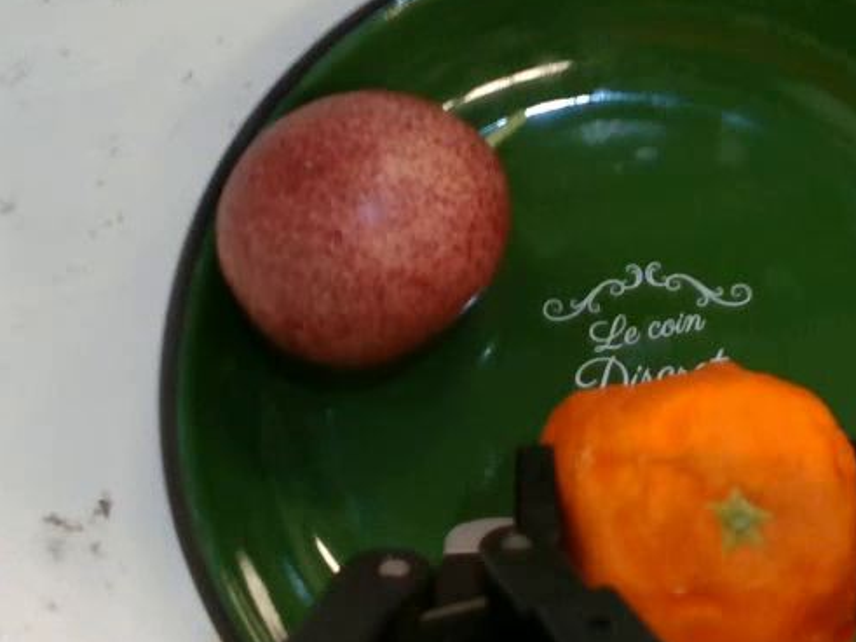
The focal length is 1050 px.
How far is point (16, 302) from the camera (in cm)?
27.6
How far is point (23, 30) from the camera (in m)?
0.29
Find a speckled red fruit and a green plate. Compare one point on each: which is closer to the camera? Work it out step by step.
Speckled red fruit: at (365, 213), depth: about 21.9 cm
Green plate: at (774, 173), depth: about 28.3 cm
Comparison: 21.9 < 28.3
Closer: speckled red fruit
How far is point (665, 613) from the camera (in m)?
0.15
